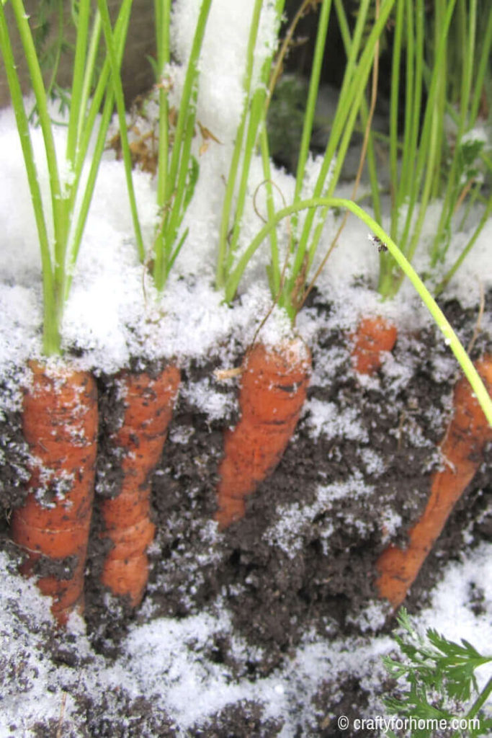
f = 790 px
Q1. Check whether the carrot at <60, 474> measures more than 6 centimeters from side to side. Answer yes or no.
A1. no

Q2. How long is the carrot at <60, 474> from one end to the other (cm)?
A2. 13.0

